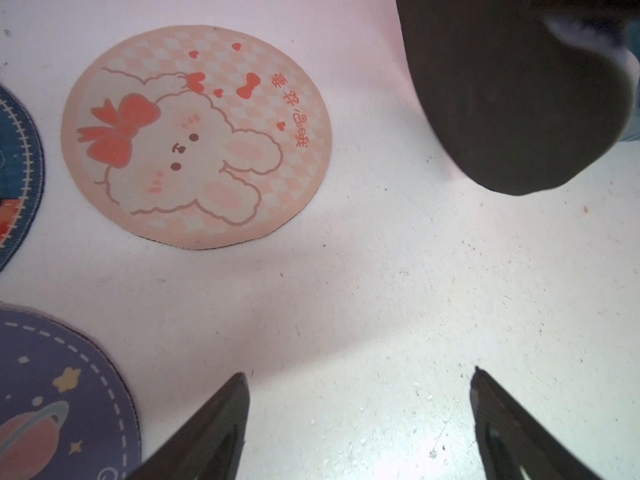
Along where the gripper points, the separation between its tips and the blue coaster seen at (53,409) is 2.3 centimetres.
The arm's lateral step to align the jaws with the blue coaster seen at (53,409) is 15.6 centimetres left.
